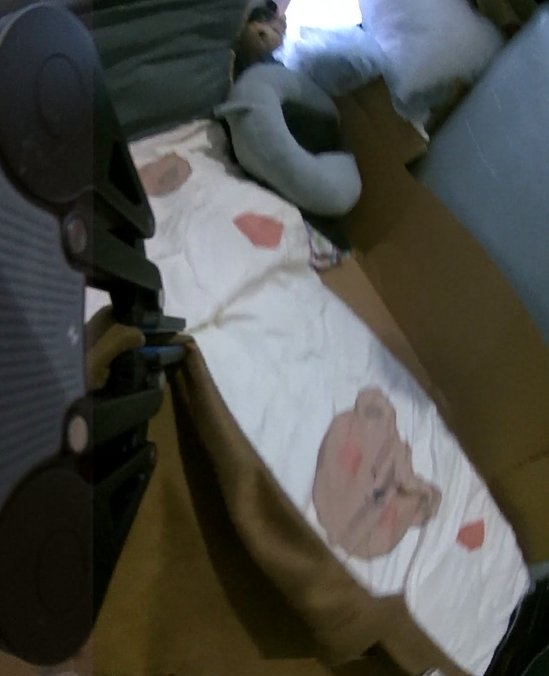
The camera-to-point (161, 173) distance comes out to 431 millimeters.
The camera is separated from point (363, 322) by 573 millimeters.
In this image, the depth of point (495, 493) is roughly 464 millimeters.
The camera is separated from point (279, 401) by 370 millimeters.
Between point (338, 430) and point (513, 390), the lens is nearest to point (338, 430).
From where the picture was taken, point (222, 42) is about 390 millimeters away.
